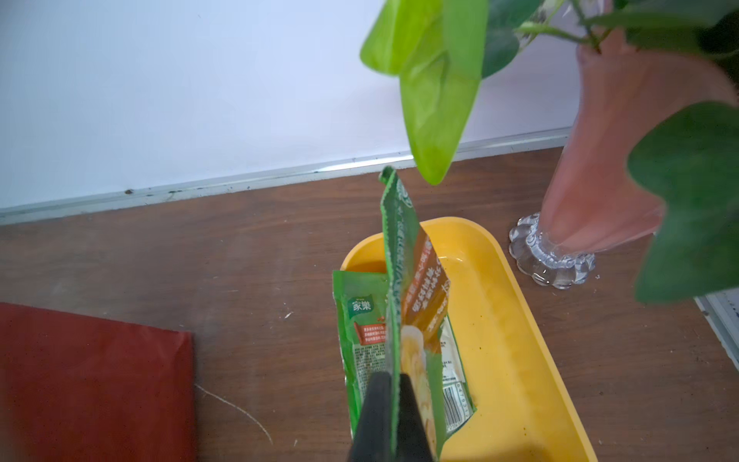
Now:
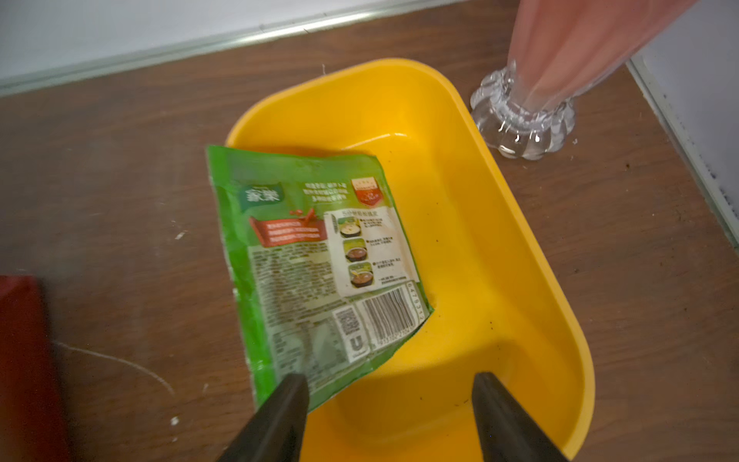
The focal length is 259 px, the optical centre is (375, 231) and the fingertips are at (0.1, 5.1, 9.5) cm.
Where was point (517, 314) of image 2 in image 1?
[545, 427]
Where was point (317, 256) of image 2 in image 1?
[395, 357]
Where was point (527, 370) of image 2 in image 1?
out of view
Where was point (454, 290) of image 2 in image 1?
[493, 395]
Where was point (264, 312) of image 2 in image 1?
[363, 398]
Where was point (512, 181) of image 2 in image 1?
[543, 307]
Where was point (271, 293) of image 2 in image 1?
[367, 384]
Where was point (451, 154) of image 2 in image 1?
[494, 286]
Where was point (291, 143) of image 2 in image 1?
[377, 262]
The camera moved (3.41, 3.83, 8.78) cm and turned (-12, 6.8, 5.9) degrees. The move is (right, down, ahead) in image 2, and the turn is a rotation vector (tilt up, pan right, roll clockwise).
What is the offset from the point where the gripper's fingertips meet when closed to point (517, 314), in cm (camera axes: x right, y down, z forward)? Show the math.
Match in image 1: (545, 427)
Lens distortion: small, but non-square pixels can throw off triangulation
Depth ~ 18.4 cm
Right of the camera ~ 10.0 cm
Down from the camera ~ 5.5 cm
Offset = (right, down, depth) - fingertips = (10.0, 5.5, 18.4) - (0.1, 5.1, 9.5) = (9.9, 0.4, 8.9) cm
Would the fingertips close on that exact spot? no
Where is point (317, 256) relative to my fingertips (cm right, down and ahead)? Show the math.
Match in image 1: (395, 357)
Lens distortion: small
Without the rotation = (395, 357) rotated by (12, -6.8, -5.9) degrees = (373, 294)
Parallax in x = 373 - 317 = 56 px
Pixels from centre = 373 - 375 = -2 px
Depth = (focal length * move right - pixels from centre * move ahead) / parallax = (259 * 3.41 - (-2) * 8.78) / 56 = (883.19 - (-17.56)) / 56 = 900.75 / 56 = 16.1 cm
Right of the camera = (x - centre x) * depth / focal length = (317 - 375) * 16.1 / 259 = -3.6 cm
Down from the camera = (y - centre y) * depth / focal length = (256 - 231) * 16.1 / 259 = 1.6 cm
Offset = (right, down, depth) - fingertips = (-3.6, 1.6, 16.1) - (0.1, 5.1, 9.5) = (-3.7, -3.5, 6.6) cm
Would the fingertips close on that exact spot? no
